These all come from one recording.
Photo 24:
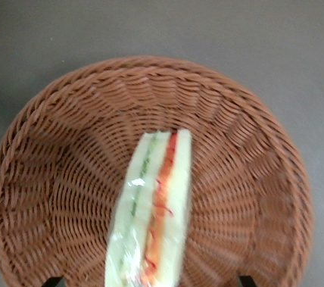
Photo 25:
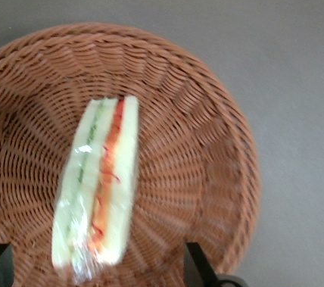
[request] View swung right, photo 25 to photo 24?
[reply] No.
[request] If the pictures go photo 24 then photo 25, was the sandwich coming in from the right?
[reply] Yes.
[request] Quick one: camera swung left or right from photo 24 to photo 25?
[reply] Right.
